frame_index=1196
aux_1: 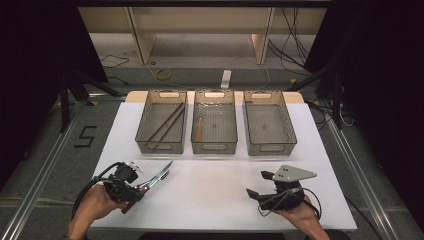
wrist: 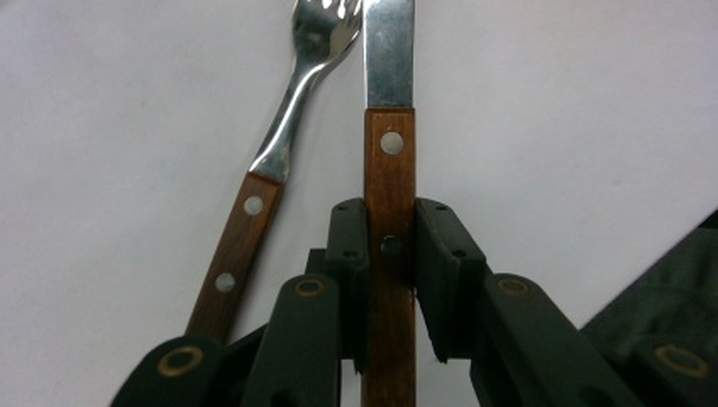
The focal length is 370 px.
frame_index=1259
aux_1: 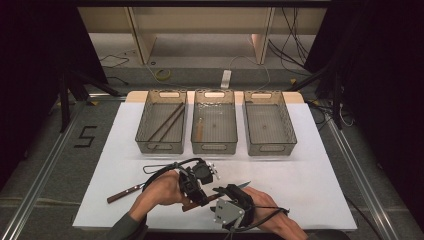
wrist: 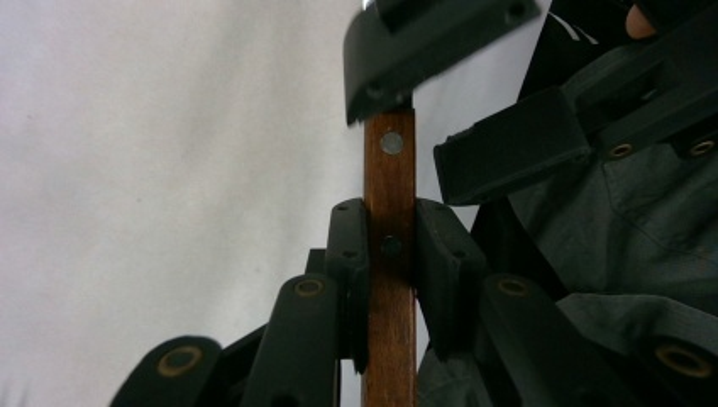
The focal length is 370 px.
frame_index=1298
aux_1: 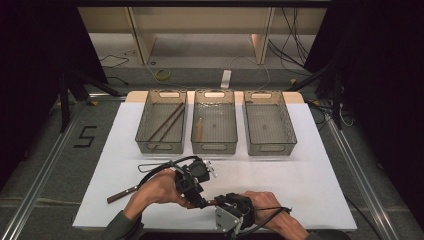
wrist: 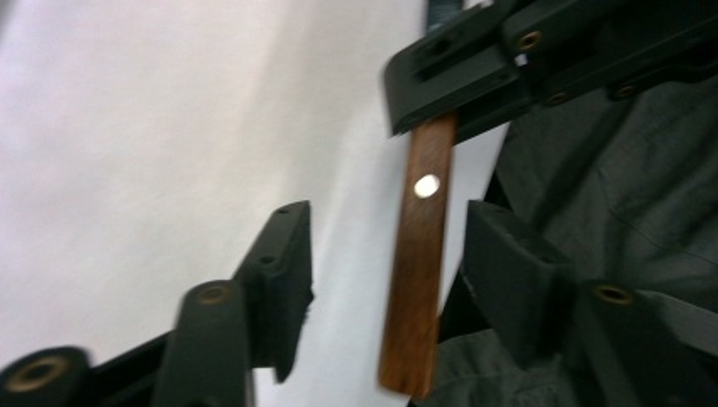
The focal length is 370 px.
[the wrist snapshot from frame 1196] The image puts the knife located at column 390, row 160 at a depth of eight centimetres.
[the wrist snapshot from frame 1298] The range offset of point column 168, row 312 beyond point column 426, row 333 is six centimetres.
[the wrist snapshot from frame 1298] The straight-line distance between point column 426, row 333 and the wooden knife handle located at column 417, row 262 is two centimetres.
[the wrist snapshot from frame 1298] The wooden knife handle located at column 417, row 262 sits eleven centimetres from the camera.
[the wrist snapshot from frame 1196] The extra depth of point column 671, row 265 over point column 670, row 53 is six centimetres.
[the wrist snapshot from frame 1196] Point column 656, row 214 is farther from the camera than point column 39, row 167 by two centimetres.
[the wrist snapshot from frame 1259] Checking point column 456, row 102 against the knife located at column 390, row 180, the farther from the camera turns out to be point column 456, row 102.
